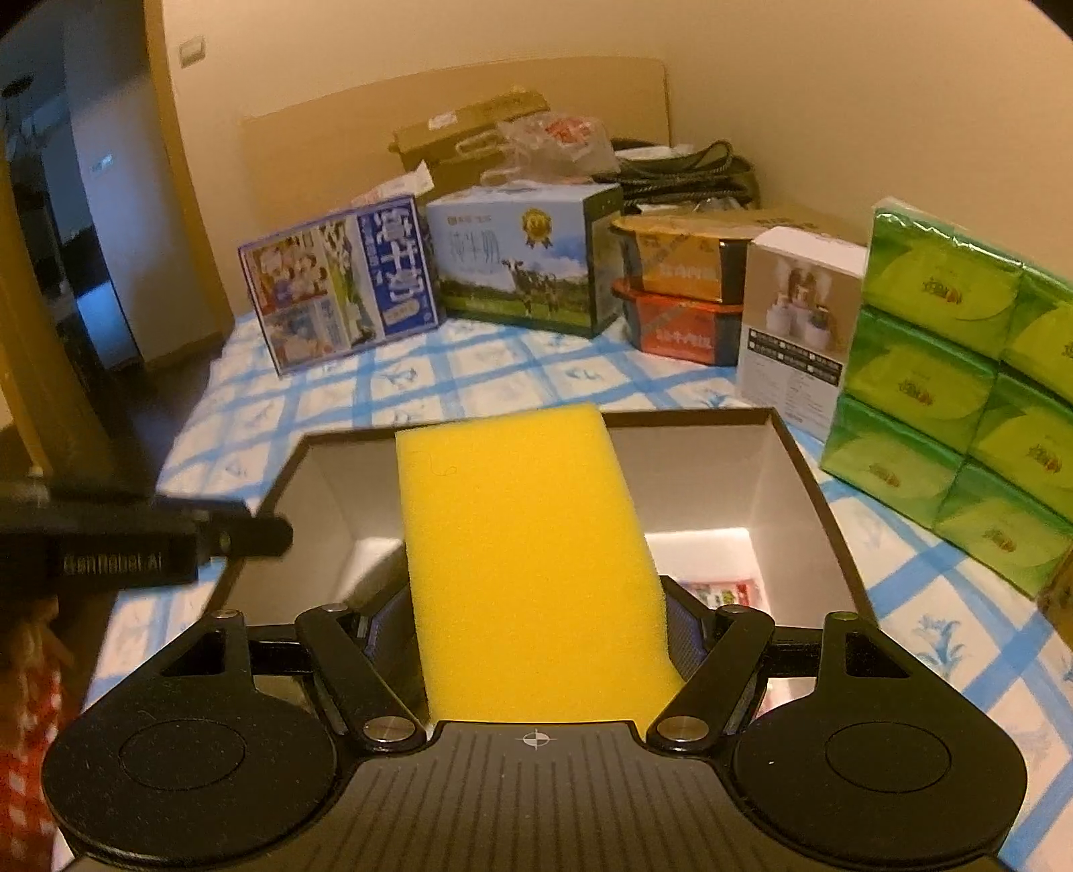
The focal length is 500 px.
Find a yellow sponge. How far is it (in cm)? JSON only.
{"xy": [534, 582], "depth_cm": 12.1}
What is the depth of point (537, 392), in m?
0.587
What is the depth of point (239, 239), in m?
1.250
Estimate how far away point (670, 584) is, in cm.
12.2
